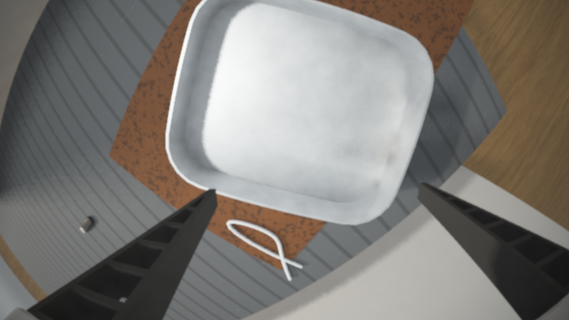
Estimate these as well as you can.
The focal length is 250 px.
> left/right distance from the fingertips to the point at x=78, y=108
About 33.5 cm to the left, I think.
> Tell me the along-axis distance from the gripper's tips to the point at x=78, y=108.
About 17.1 cm along the axis.
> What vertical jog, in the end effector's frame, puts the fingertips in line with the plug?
16.7 cm down relative to the gripper axis.
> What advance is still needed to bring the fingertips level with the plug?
Roughly 16.5 cm.
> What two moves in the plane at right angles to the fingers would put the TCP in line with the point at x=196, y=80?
Roughly 12.3 cm to the left and 6.2 cm up.
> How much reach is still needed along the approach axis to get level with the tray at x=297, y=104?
It's 16.4 cm.
